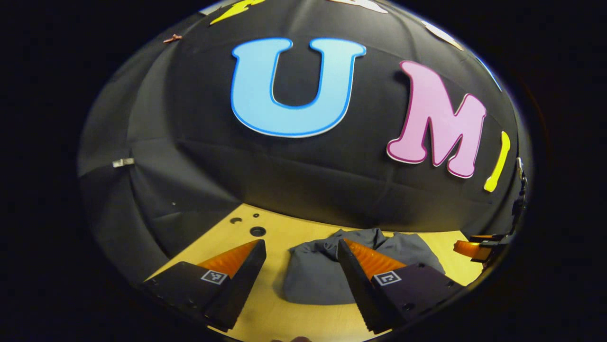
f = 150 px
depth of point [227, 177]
469 mm
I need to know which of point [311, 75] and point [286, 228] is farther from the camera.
point [286, 228]
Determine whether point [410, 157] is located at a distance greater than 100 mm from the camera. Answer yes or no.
yes
